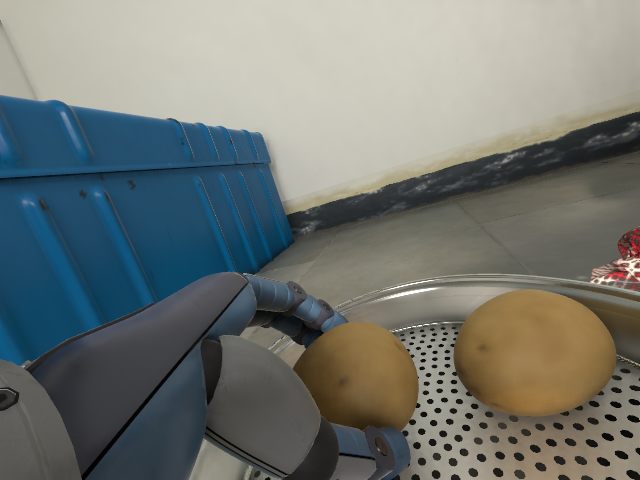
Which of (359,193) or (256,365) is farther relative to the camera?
(359,193)

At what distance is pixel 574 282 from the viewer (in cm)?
16.6

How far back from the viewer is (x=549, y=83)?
2.133ft

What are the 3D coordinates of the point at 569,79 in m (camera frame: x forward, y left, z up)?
(0.639, -0.550, 0.354)

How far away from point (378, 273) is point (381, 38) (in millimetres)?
625

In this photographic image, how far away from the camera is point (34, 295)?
28.5 cm

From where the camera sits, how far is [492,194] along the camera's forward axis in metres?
0.668

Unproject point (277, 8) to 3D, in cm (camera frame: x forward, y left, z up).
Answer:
(75.7, 11.1, 60.5)

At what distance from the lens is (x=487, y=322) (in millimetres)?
136

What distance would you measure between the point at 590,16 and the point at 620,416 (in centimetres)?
84.3

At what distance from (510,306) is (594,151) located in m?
0.768

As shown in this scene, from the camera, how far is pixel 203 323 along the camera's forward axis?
79 mm

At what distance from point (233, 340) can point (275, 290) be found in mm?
57

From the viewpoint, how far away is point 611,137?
63.5 centimetres

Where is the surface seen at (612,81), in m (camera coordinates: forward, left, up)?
(0.621, -0.627, 0.340)

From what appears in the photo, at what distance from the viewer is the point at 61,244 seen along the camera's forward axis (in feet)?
1.021

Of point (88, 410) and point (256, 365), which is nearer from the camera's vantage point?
point (88, 410)

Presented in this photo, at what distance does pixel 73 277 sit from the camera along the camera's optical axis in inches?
12.39

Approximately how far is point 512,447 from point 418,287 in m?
0.117

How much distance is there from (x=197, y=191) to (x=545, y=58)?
2.610 feet

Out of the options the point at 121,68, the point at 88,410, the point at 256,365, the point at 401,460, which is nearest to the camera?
the point at 88,410

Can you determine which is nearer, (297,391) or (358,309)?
(297,391)

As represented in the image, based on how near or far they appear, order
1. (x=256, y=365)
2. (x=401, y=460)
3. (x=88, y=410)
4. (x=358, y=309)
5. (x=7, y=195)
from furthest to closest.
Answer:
(x=7, y=195), (x=358, y=309), (x=401, y=460), (x=256, y=365), (x=88, y=410)
